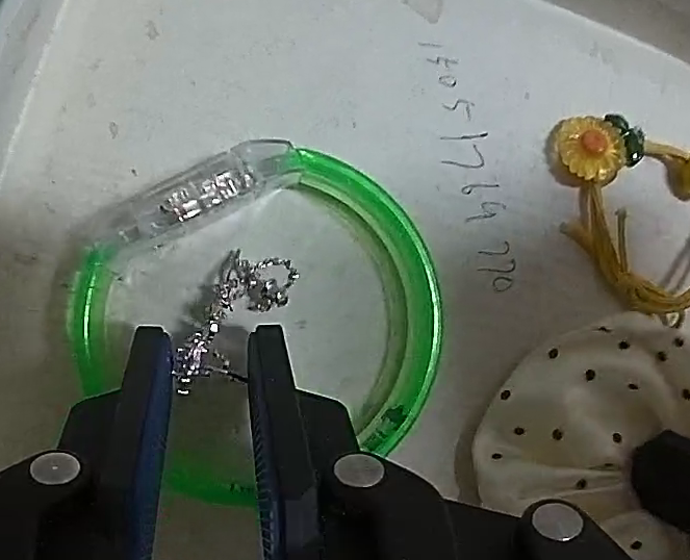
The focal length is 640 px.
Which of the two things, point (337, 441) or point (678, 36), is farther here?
point (678, 36)

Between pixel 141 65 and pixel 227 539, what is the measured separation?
113 millimetres

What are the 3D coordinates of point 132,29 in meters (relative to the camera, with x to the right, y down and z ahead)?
(-0.051, -0.061, 0.141)

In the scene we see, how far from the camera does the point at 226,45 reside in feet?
0.476

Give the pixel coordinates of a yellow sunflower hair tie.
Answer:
(643, 221)

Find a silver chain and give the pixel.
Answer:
(248, 288)

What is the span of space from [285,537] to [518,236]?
0.333ft

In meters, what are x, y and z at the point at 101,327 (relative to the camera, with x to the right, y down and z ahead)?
(-0.052, 0.011, 0.131)

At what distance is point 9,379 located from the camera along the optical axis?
13.1 cm

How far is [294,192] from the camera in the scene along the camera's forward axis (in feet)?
0.470

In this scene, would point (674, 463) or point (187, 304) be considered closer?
point (674, 463)

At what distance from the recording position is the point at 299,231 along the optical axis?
0.143 m

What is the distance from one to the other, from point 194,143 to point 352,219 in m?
0.040

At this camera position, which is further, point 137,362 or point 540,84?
point 540,84

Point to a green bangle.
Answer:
(414, 262)

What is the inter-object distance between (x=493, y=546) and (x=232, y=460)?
0.074 metres

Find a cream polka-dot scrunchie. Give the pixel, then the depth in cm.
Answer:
(602, 408), 12.8 cm

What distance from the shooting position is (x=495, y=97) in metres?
0.157

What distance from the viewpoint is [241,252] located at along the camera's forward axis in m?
0.140

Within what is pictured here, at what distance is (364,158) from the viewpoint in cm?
14.9

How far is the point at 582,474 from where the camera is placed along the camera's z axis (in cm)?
12.6
